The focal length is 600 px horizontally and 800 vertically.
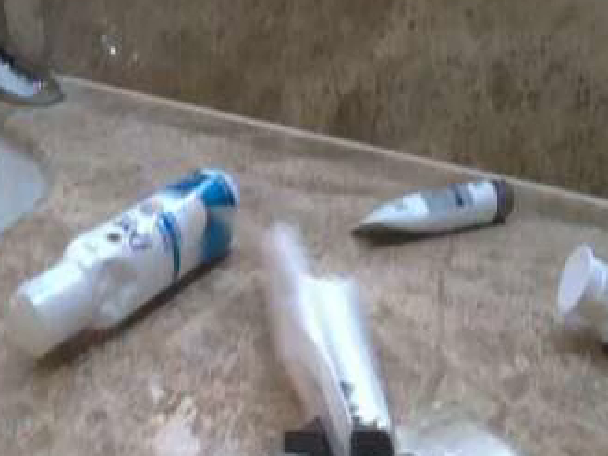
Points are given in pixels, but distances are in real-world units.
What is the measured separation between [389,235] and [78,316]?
0.20 m

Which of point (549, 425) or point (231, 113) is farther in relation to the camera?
point (231, 113)

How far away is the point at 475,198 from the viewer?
408 mm

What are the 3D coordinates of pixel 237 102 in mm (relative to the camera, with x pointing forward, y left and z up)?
(584, 64, 90)

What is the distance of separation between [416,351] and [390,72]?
25.1 centimetres

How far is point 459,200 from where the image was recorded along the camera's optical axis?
405mm

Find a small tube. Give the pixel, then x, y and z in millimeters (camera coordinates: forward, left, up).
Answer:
(438, 209), at (396, -88, 9)

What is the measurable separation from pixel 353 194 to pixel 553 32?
0.17m

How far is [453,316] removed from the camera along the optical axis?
1.078ft

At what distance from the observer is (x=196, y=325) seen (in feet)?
1.03

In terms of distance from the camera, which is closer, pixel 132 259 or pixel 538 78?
pixel 132 259

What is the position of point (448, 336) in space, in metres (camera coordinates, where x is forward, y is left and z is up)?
(0.314, -0.075, -0.043)

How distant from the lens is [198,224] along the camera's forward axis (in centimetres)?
33.9

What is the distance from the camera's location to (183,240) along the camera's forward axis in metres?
0.33

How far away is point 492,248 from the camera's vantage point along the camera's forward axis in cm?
39.3

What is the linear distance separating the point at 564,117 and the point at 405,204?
152mm

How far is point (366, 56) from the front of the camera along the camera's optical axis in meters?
0.51

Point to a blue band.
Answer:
(217, 231)

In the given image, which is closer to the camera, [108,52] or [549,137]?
[549,137]
